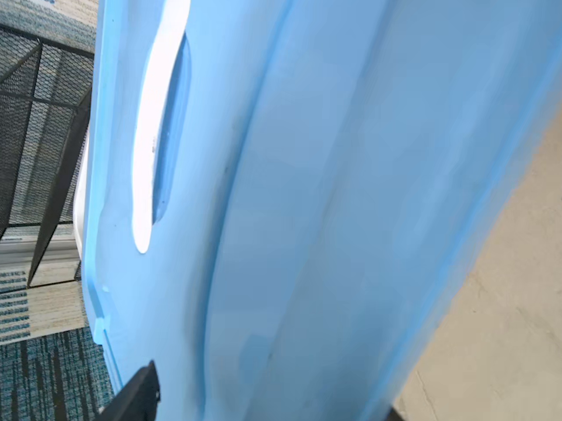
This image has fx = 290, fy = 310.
**Question:** What's the camera depth reading for pixel (449, 413) in centimetres? Tell me briefly.
**Answer:** Depth: 22.7 cm.

**Question:** What's the camera depth reading for pixel (175, 9) in centimetres? Tell me briefly.
**Answer:** Depth: 14.1 cm.

**Question:** What's the camera depth reading for pixel (89, 172) in centimetres? Tell me briefly.
**Answer:** Depth: 21.5 cm.

**Question:** What's the camera depth reading for pixel (489, 286) in centimetres? Tell me briefly.
**Answer:** Depth: 21.5 cm.

**Question:** What's the camera depth reading for pixel (184, 123) in centimetres? Tell me briefly.
**Answer:** Depth: 13.8 cm.

**Question:** What's the camera depth reading for pixel (91, 303) in centimetres? Tell me briefly.
**Answer:** Depth: 21.8 cm.

**Question:** How long would a straight line from pixel (184, 123) to pixel (89, 172) be in centimetres? Tell me briefly.
**Answer:** About 13.0 cm, straight-line.

**Question:** From this vantage point, how far off is pixel (117, 168) in centimetres? Tell me briefly.
**Answer:** 19.6 cm, roughly.

